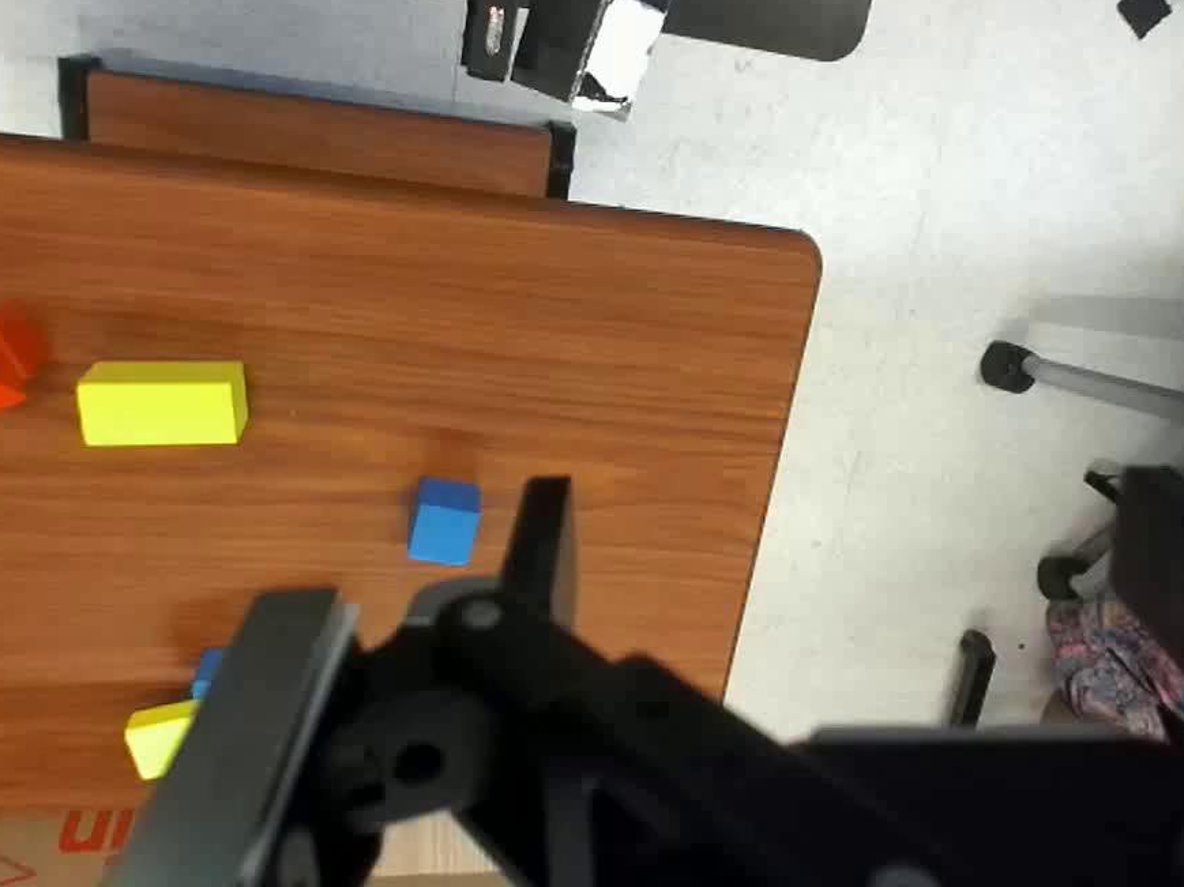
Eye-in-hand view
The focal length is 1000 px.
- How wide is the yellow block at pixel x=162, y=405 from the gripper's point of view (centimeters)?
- Around 3.5 centimetres.
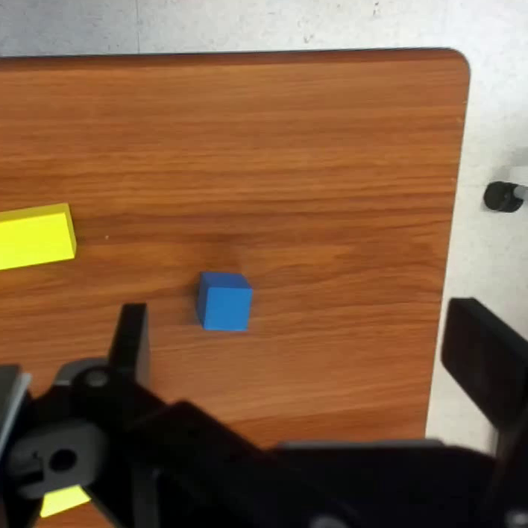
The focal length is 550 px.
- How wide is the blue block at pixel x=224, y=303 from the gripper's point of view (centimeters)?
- Around 3.3 centimetres.
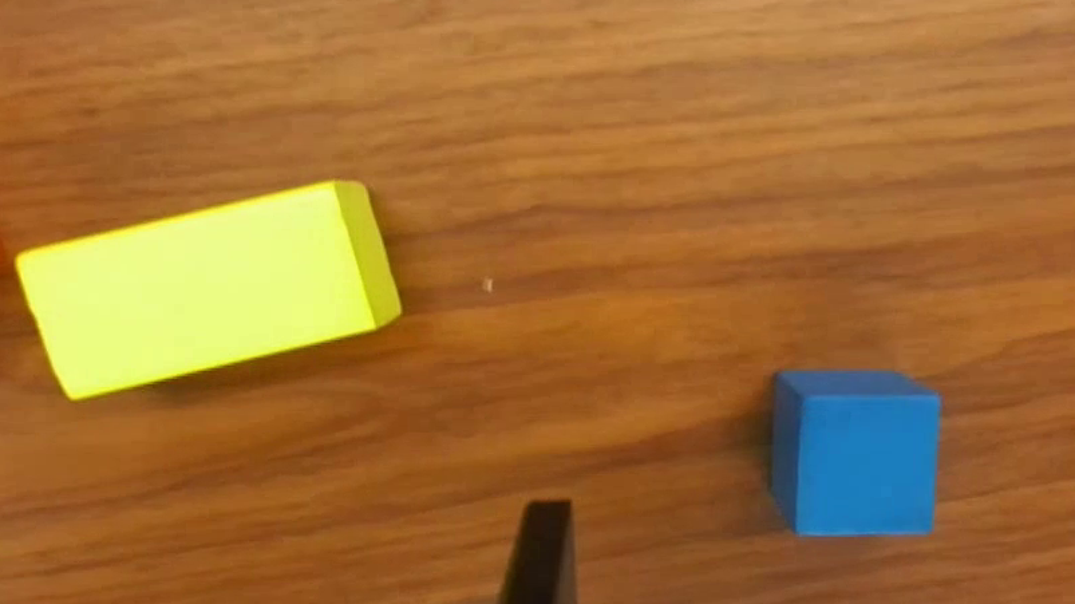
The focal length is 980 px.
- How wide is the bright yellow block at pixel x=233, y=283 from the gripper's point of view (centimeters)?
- Around 2.8 centimetres.
